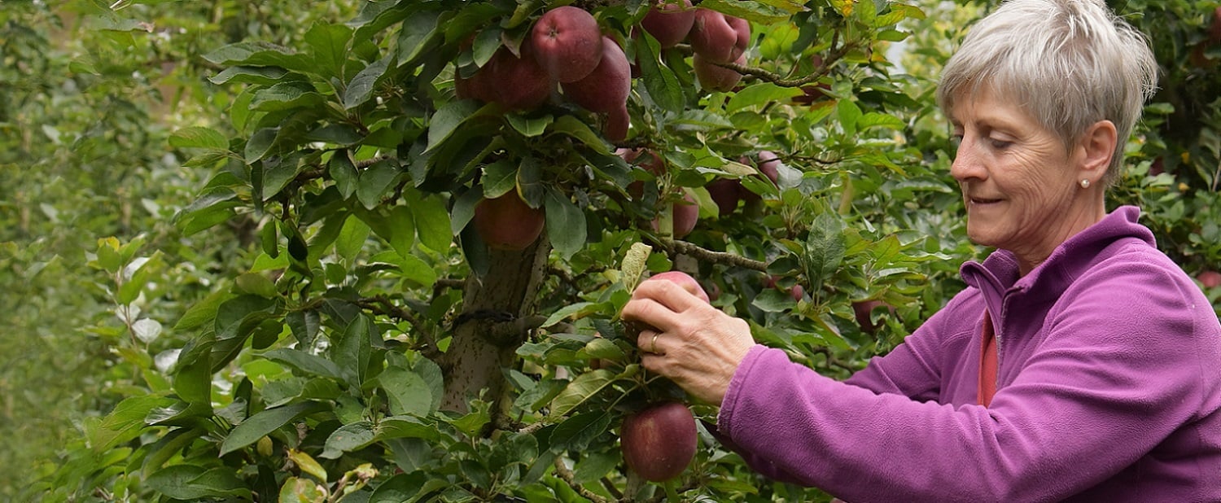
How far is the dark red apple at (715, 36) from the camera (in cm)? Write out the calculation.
Edges: (690, 31), (745, 48)
Real size ≈ 5.6 cm
Size in pixels = sqrt((745 - 690)^2 + (48 - 31)^2) = 58 px
Focal length ≈ 3080 px
Depth = focal length * real size / size in pixels = 3080 * 5.6 / 58 = 297.4 cm
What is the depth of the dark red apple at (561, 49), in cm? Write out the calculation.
Edges: (566, 6), (566, 83)
Real size ≈ 7.0 cm
Size in pixels = 83 - 6 = 77 px
Depth = focal length * real size / size in pixels = 3080 * 7.0 / 77 = 280.0 cm
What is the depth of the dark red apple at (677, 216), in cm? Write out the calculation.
Edges: (659, 232), (695, 198)
Real size ≈ 5.1 cm
Size in pixels = sqrt((695 - 659)^2 + (232 - 198)^2) = 50 px
Depth = focal length * real size / size in pixels = 3080 * 5.1 / 50 = 314.2 cm
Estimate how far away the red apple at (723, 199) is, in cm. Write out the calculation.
Edges: (722, 178), (722, 215)
Real size ≈ 3.8 cm
Size in pixels = 215 - 178 = 37 px
Depth = focal length * real size / size in pixels = 3080 * 3.8 / 37 = 316.3 cm
